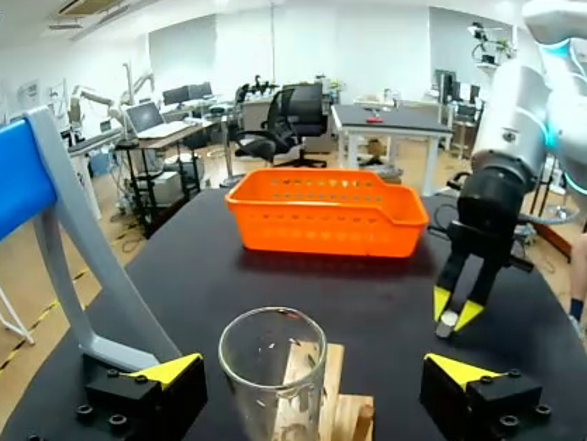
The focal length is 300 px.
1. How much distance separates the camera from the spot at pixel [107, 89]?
About 435.6 cm
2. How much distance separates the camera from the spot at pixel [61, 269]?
About 22.2 cm
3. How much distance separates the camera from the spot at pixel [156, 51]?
About 493.6 cm
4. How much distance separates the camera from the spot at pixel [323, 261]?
About 43.2 cm
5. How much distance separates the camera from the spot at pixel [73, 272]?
About 175.6 cm
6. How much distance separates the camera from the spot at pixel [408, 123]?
About 169.9 cm
